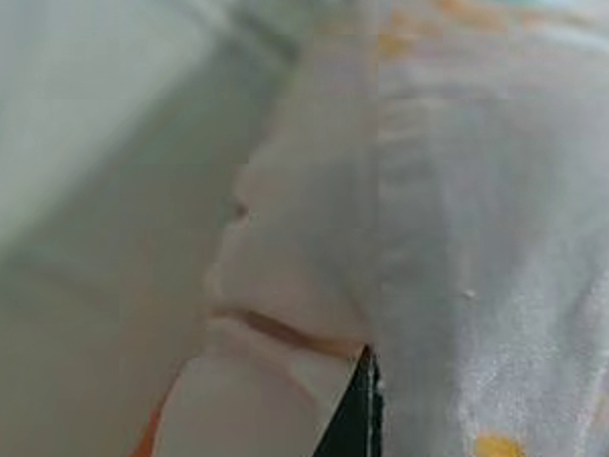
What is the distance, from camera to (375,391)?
7.4cm

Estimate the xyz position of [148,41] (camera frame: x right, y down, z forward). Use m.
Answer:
(-0.077, -0.094, 0.419)

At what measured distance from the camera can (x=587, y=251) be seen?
82 mm

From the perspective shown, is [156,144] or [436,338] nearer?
[436,338]

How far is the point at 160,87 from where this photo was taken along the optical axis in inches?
15.65

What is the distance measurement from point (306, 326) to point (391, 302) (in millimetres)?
64

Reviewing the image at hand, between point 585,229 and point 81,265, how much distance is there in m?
0.251

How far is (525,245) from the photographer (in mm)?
83

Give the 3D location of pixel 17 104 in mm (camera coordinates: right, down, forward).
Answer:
(-118, -52, 351)

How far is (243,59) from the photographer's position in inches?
17.48

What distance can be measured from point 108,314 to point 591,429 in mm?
249

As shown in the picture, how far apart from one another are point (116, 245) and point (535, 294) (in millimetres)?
262

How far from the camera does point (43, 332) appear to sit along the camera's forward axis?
0.286 metres

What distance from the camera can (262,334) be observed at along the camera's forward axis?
16.0 centimetres

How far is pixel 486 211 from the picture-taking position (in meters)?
0.089

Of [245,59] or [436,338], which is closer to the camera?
[436,338]

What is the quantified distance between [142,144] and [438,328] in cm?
30.5

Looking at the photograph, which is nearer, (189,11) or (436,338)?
(436,338)

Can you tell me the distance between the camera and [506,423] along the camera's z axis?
0.070 metres

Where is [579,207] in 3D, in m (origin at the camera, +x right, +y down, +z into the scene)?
(0.031, -0.002, 0.089)
